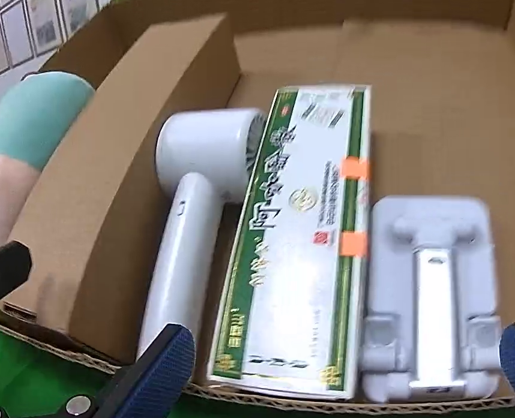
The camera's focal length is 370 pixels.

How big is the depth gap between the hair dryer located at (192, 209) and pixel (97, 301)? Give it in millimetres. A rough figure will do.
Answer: 27 millimeters.
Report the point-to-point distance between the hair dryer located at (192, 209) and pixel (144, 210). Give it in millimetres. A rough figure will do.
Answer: 30 millimeters.
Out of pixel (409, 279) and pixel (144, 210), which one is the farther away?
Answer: Pixel (144, 210).
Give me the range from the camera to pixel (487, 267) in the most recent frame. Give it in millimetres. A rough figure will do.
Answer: 145 millimeters.
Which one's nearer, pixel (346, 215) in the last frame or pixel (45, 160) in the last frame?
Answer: Pixel (346, 215) in the last frame.
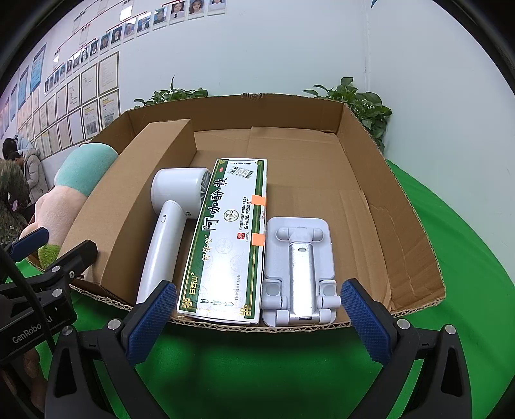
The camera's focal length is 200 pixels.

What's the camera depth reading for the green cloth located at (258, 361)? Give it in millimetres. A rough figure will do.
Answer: 131 millimeters.
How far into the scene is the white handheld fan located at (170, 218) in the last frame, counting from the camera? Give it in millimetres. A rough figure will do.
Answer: 175 millimeters.
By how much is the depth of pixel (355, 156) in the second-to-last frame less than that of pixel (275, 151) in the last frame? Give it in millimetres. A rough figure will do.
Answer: 123 millimeters.
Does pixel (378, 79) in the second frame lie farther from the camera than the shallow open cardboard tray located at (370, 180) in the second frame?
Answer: Yes.
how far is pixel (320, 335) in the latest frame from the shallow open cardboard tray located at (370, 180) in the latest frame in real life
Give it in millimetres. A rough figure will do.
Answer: 199 millimeters.
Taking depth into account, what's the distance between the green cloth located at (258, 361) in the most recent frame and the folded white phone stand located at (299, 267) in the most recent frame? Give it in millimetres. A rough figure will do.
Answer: 86 millimeters.
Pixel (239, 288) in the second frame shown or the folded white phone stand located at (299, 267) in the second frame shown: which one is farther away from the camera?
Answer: The folded white phone stand located at (299, 267) in the second frame shown.
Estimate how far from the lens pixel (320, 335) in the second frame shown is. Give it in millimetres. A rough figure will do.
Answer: 147 millimeters.
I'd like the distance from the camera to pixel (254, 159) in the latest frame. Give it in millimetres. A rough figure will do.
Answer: 225 millimeters.
